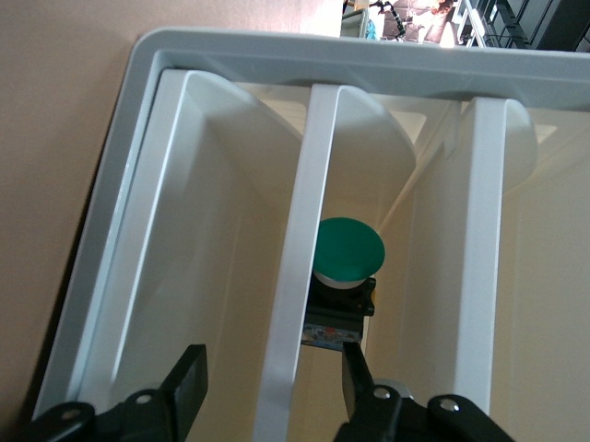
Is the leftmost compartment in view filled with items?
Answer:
No, the leftmost compartment looks empty.
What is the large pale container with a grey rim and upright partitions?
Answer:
It is a bin divided into several compartments.
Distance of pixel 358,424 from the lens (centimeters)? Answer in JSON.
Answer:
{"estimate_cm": 9.1}
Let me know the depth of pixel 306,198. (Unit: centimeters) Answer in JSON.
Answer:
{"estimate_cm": 14.3}
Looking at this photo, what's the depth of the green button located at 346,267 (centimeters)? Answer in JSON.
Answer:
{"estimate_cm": 16.8}
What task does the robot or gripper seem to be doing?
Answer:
Picking an item from a divided bin
